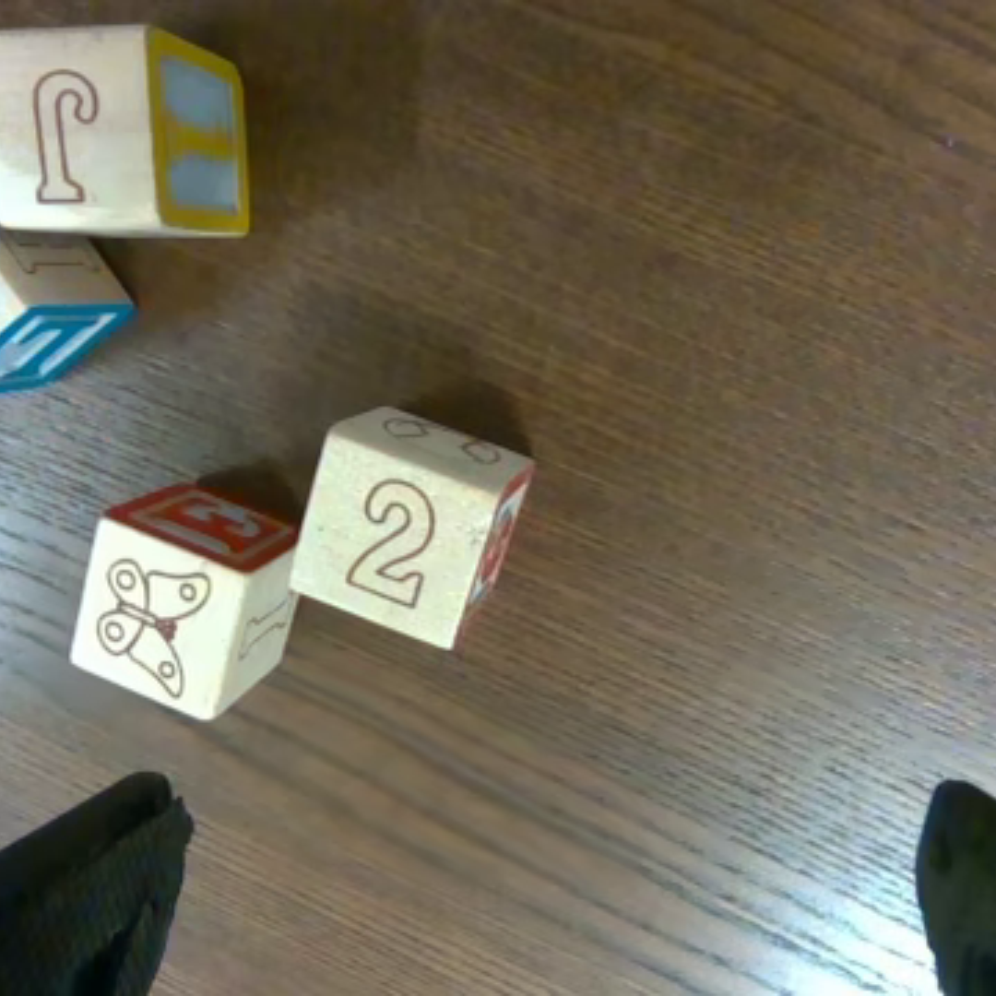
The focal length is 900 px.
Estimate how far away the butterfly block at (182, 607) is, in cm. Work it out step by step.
True span ≈ 4.0 cm
Edges: (146, 697), (227, 499)
Span in pixels = √((227 − 146)² + (697 − 499)²) = 214 px
Distance = focal length × true span / span in pixels = 900 × 4.0 / 214 = 16.8 cm
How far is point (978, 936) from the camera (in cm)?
8.3
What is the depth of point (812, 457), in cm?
16.2
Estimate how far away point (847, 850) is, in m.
0.178
